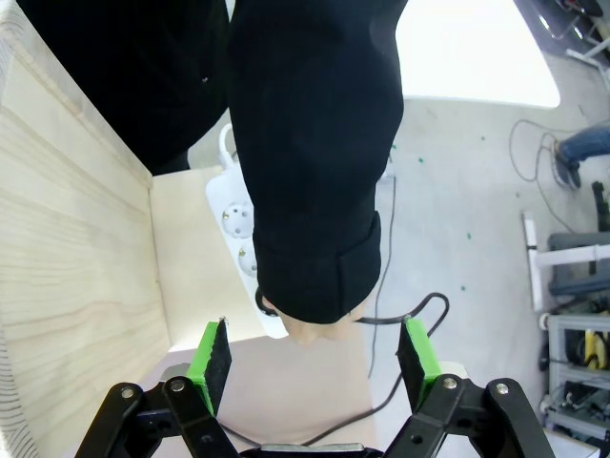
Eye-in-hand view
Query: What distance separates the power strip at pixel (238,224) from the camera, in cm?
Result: 33.5 centimetres
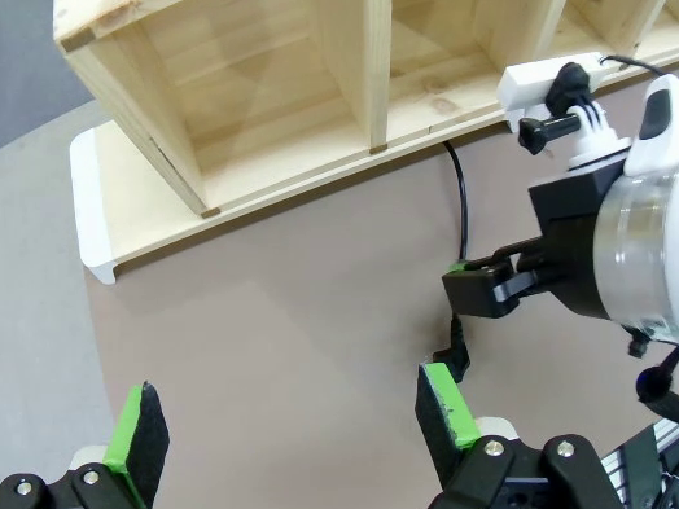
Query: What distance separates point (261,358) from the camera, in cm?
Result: 49.7 centimetres
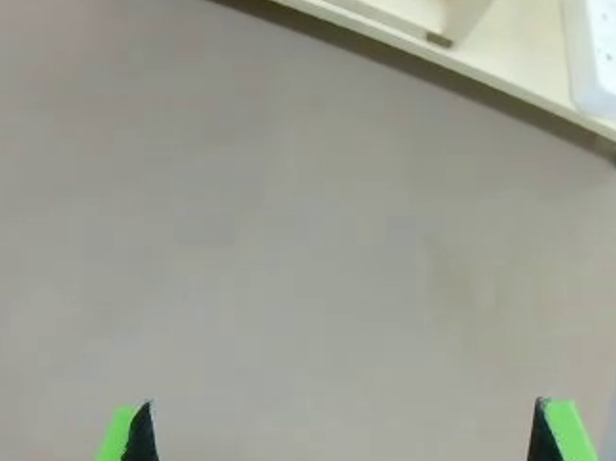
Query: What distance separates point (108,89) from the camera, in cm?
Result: 51.7 centimetres
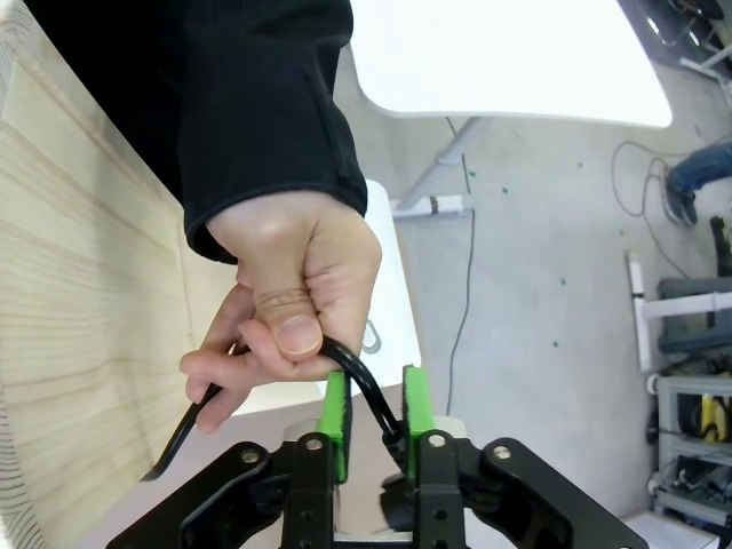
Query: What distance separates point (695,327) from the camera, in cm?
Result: 149.4 centimetres
